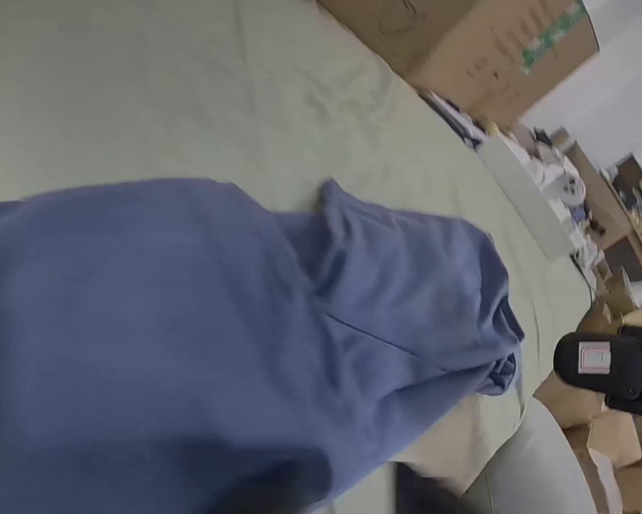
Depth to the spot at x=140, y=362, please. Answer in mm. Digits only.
123
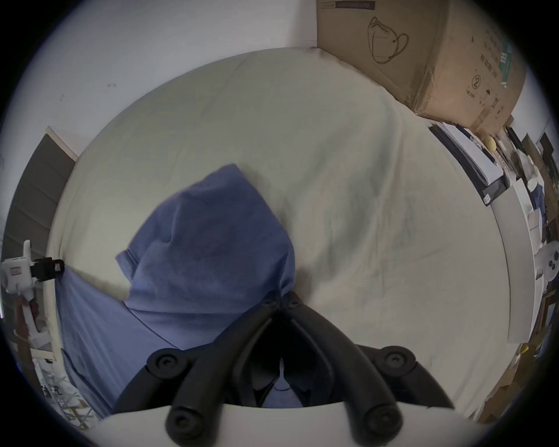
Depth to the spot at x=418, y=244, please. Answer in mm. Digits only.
113
